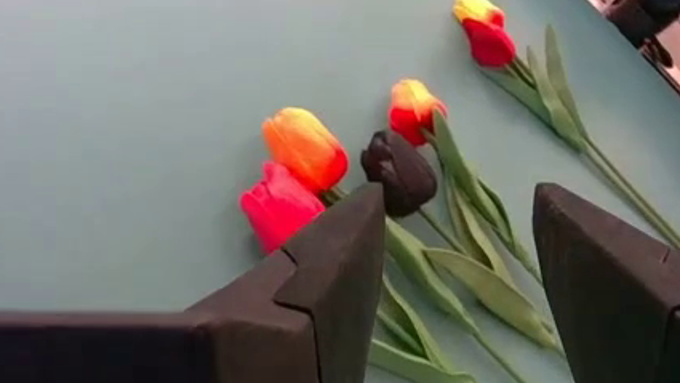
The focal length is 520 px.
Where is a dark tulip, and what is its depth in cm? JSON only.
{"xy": [394, 165], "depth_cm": 27.0}
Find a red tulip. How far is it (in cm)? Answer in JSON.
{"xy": [280, 205], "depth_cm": 22.2}
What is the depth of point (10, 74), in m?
0.215
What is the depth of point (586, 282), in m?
0.080
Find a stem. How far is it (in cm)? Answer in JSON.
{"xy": [484, 342], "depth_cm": 26.9}
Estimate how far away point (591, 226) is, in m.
0.082
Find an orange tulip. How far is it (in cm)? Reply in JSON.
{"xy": [306, 148], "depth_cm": 24.3}
